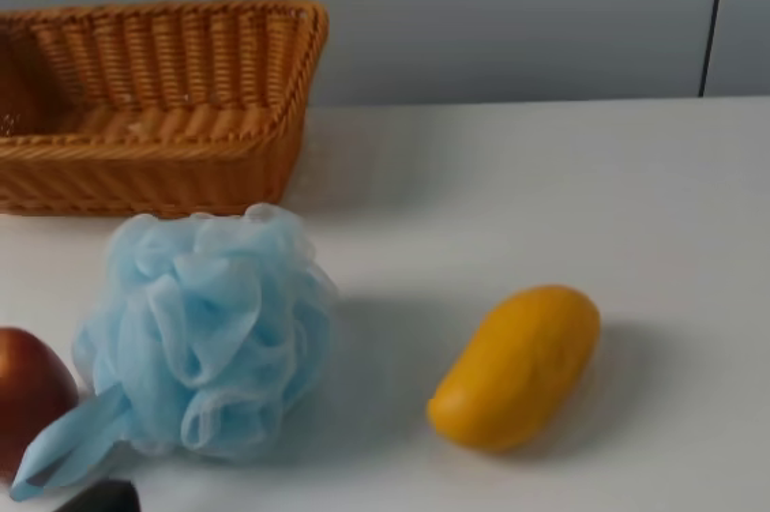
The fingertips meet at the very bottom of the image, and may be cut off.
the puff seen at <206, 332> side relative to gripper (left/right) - Left
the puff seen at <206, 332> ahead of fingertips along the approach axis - 27.3 centimeters
